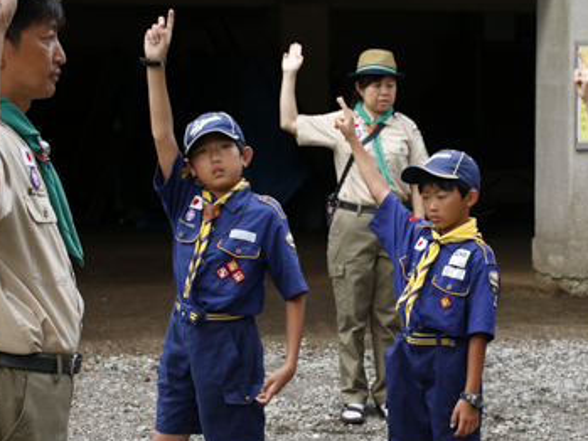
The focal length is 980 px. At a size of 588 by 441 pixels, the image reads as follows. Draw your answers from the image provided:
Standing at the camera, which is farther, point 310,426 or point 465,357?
point 310,426

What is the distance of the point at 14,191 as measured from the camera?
207cm

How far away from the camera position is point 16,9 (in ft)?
6.78

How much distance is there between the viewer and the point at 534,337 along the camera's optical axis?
730cm

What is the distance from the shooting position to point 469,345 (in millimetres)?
3261

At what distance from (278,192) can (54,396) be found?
34.4 feet

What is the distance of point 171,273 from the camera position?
9864mm

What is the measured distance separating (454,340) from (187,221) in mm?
997

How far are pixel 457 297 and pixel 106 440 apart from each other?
7.97 feet

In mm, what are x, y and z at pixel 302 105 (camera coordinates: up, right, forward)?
(1582, 118, 13543)

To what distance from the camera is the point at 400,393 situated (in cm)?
334

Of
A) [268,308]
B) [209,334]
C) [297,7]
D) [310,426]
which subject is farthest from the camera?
[297,7]

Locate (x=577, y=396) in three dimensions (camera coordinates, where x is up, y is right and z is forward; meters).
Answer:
(-1.05, 1.70, 5.80)

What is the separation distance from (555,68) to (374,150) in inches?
160

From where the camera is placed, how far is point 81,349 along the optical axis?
6716mm

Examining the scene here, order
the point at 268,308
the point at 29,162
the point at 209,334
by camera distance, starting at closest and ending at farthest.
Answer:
the point at 29,162
the point at 209,334
the point at 268,308

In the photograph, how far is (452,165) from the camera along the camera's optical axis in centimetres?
333

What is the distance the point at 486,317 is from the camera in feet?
10.5

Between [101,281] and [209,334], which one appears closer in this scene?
[209,334]

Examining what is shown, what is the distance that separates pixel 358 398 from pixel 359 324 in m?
0.41

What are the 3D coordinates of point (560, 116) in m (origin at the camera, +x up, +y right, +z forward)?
(0.92, 2.36, 8.67)

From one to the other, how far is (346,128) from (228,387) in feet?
3.29

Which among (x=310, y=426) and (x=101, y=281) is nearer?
(x=310, y=426)
